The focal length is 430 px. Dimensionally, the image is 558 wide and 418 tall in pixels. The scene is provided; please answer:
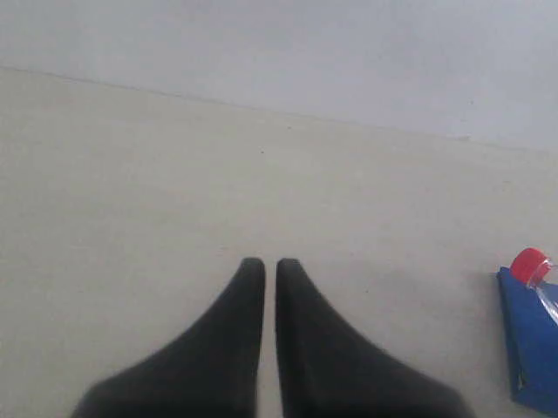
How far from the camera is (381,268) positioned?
0.396 m

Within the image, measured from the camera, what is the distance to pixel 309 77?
626mm

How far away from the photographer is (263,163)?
0.519 m

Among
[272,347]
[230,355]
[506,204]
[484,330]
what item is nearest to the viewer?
[230,355]

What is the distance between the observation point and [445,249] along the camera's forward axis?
436 millimetres

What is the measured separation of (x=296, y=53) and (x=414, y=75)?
17.3 centimetres

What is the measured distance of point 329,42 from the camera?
1.956ft

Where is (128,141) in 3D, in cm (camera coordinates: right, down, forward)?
(-17.5, -5.7, 50.9)

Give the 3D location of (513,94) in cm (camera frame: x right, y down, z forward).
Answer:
(34.4, -13.9, 63.3)

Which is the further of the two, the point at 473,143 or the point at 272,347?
the point at 473,143

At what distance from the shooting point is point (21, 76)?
0.605m

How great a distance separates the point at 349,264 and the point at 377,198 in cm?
12.8

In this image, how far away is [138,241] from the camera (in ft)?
1.221

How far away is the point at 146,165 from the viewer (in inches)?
18.61

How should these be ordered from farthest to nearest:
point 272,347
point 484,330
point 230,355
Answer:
1. point 484,330
2. point 272,347
3. point 230,355

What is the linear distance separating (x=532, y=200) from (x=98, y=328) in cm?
51.8

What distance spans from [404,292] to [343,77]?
1.167ft

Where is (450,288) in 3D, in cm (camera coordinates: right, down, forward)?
(15.6, 8.9, 38.9)

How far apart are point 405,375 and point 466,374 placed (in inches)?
11.80

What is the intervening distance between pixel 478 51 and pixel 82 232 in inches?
21.62

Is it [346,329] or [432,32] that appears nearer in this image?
[346,329]

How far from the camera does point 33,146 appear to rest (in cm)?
46.6
